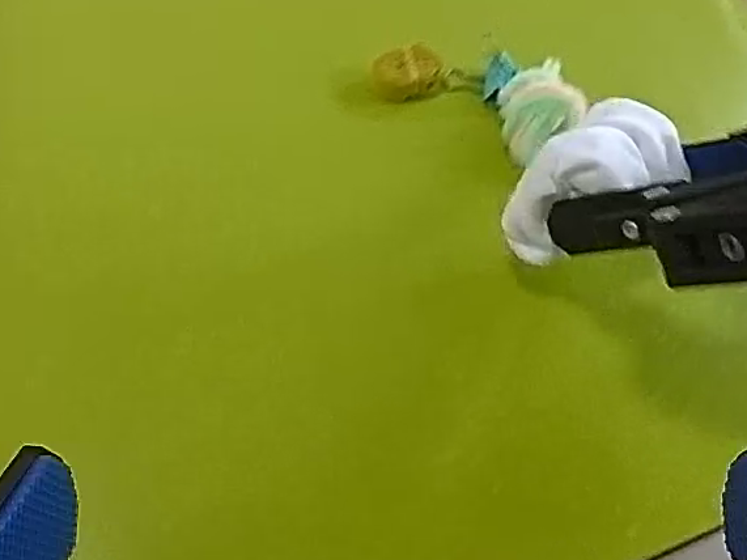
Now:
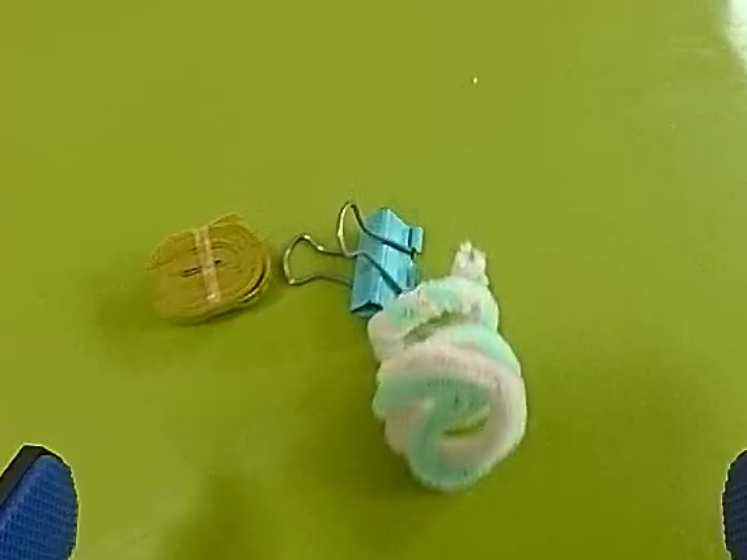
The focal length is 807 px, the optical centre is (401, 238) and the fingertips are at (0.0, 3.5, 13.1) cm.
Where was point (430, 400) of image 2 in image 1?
[536, 118]
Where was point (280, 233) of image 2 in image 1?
[444, 59]
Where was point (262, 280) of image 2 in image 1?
[437, 77]
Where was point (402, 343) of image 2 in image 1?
[515, 95]
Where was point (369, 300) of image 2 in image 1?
[494, 89]
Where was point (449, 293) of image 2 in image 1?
[539, 74]
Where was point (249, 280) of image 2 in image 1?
[431, 73]
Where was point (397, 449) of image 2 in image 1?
[517, 158]
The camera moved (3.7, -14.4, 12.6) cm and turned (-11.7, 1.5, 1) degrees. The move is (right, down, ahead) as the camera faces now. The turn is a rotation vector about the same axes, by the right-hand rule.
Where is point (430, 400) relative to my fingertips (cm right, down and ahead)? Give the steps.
Same point in image 1: (536, 118)
Lens distortion: small
Without the rotation = (536, 118) rotated by (11.7, -1.5, -1) degrees = (517, -60)
Disparity in y = -60 - 400 = -460 px
Pixels from centre = -60 - 238 = -298 px
Depth = (focal length · move down - pixels from centre · move ahead) / disparity = (807 · (-14.4) - (-298) · 12.6) / (-460) = (-11620.8 - (-3754.8)) / (-460) = -7866 / (-460) = 17.1 cm
Right of the camera = (x - centre x) · depth / focal length = (430 - 401) · 17.1 / 807 = 0.6 cm
Down from the camera = (y - centre y) · depth / focal length = (400 - 238) · 17.1 / 807 = 3.4 cm
From the fingertips = (right, down, depth) - fingertips = (0.6, 3.4, 17.1) - (0.0, 3.5, 13.1) = (0.6, -0.1, 4.0) cm
Would closing now pinch that exact spot? no
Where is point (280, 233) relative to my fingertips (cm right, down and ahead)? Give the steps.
Same point in image 1: (444, 59)
Lens distortion: small
Without the rotation = (444, 59) rotated by (11.7, -1.5, -1) degrees = (420, -125)
Disparity in y = -125 - 233 = -358 px
Pixels from centre = -125 - 238 = -363 px
Depth = (focal length · move down - pixels from centre · move ahead) / disparity = (807 · (-14.4) - (-363) · 12.6) / (-358) = (-11620.8 - (-4573.8)) / (-358) = -7047 / (-358) = 19.7 cm
Right of the camera = (x - centre x) · depth / focal length = (280 - 401) · 19.7 / 807 = -3.0 cm
Down from the camera = (y - centre y) · depth / focal length = (233 - 238) · 19.7 / 807 = -0.1 cm
From the fingertips = (right, down, depth) - fingertips = (-3.0, -0.1, 19.7) - (0.0, 3.5, 13.1) = (-3.0, -3.6, 6.6) cm
Would closing now pinch that exact spot? no
